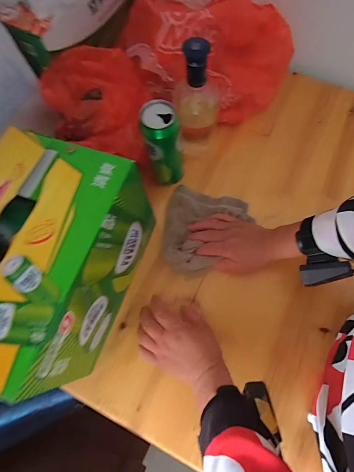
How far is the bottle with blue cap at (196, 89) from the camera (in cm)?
51.3
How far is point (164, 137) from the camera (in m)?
0.475
